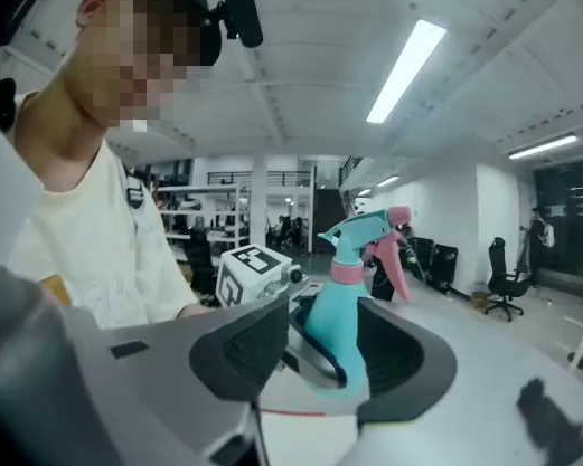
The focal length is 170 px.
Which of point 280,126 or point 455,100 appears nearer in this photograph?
point 455,100

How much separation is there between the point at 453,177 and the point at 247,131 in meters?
4.260

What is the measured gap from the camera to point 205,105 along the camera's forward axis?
208.7 cm

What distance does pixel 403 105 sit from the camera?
1615mm

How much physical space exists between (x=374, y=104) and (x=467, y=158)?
8.139ft

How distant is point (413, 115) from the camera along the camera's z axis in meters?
1.738

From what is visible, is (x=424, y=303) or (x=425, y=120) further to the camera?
(x=424, y=303)

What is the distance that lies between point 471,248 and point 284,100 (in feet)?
13.096

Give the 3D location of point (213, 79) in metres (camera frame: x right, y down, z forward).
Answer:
(-1.047, -1.828, 1.548)

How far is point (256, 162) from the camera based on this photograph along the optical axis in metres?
3.359

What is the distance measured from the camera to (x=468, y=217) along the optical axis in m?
2.078

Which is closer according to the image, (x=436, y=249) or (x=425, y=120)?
(x=425, y=120)

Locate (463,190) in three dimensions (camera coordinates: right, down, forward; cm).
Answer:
(321.0, -74.5, 212.7)

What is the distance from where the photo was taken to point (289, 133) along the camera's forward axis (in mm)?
2949

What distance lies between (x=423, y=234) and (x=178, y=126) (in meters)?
5.938

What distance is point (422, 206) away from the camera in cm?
346.2

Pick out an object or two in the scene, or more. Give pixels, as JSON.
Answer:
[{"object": "bottle", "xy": [334, 322]}]

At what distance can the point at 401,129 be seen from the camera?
214.8 cm
